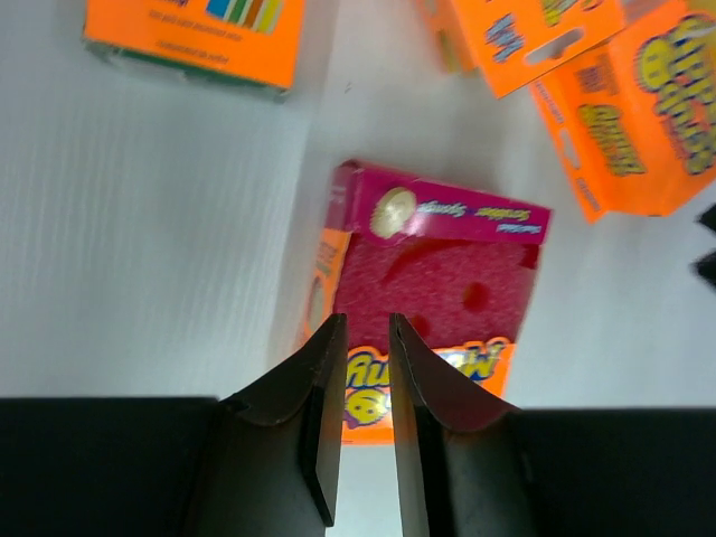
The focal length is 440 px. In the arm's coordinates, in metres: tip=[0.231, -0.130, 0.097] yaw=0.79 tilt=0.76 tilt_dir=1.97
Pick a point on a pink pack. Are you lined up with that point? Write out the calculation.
Pink pack: pixel (431, 285)
Spot straight below the gripper: (332, 295)
Error right in the picture ≈ 0.047 m
Error up in the picture ≈ 0.001 m
Picture right, in the arm's axes = (cos(yaw), sin(yaw)) = (cos(0.79), sin(0.79)) = (0.704, 0.710)
Picture up, in the arm's axes = (-sin(yaw), cos(yaw)) = (-0.710, 0.704)
Move = error right · picture right + error up · picture up = 0.047 · (0.704, 0.710) + 0.001 · (-0.710, 0.704) = (0.032, 0.034) m
Goal = tip + move = (0.231, -0.130) + (0.032, 0.034) = (0.263, -0.096) m
Distance to move = √(0.032² + 0.034²) = 0.047 m
Lined up (within 0.02 m)? 0.047 ≥ 0.02, so no
